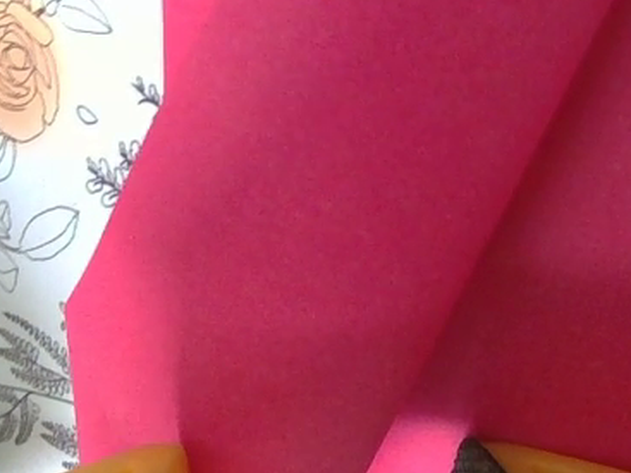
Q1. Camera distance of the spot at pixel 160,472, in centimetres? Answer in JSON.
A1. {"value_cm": 8.1}

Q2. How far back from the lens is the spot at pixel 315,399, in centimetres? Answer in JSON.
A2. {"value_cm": 8.2}

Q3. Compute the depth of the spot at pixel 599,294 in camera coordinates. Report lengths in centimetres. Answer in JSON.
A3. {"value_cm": 6.9}

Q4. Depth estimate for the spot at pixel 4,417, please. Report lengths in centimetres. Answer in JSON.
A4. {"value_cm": 15.5}

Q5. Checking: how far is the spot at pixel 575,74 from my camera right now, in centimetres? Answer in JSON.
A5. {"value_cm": 6.3}

